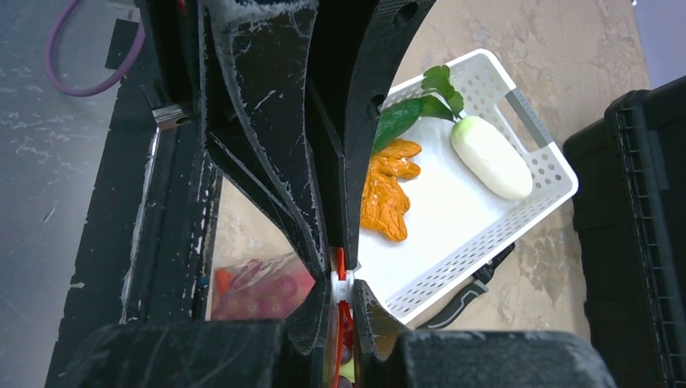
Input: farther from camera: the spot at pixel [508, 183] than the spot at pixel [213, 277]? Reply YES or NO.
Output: YES
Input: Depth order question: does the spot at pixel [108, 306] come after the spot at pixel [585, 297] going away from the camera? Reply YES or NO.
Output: NO
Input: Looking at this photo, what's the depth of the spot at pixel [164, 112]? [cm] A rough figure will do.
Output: 13
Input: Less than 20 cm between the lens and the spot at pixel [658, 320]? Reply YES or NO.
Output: NO
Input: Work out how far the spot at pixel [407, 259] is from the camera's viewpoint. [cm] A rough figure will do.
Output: 42
